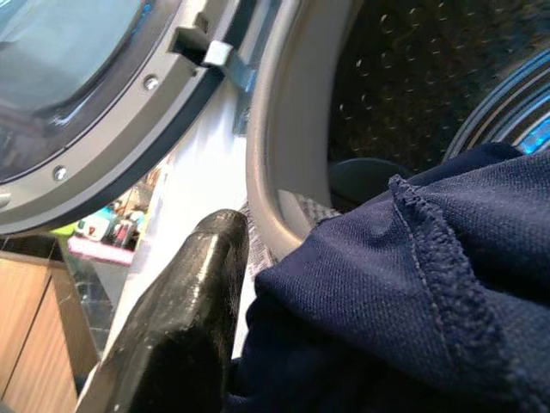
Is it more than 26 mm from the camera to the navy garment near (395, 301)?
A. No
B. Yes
B.
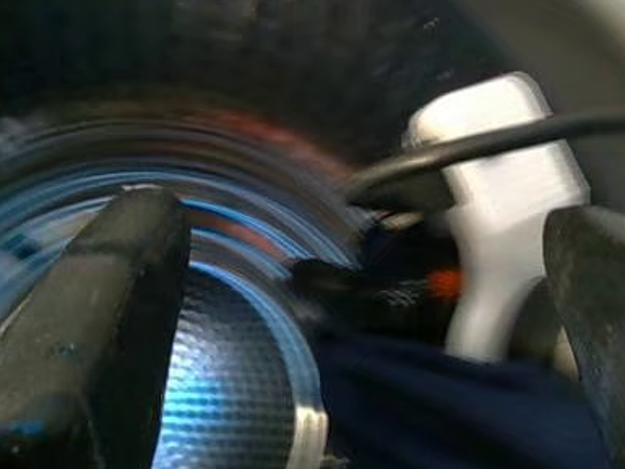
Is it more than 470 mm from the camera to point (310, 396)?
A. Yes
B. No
A.
